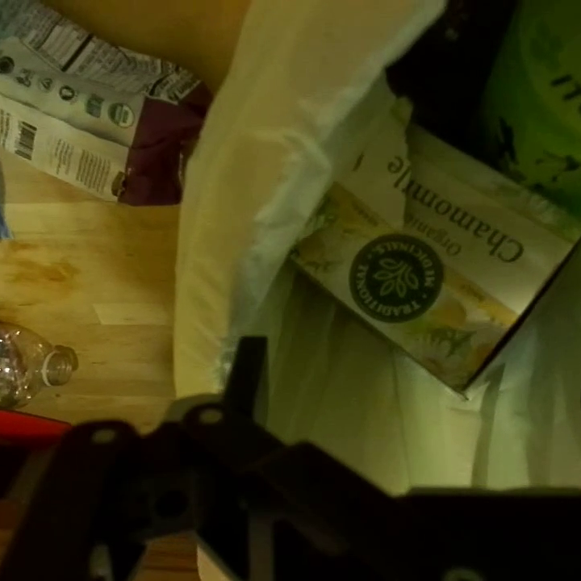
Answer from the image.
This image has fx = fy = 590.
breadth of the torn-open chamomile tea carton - 7.4 centimetres
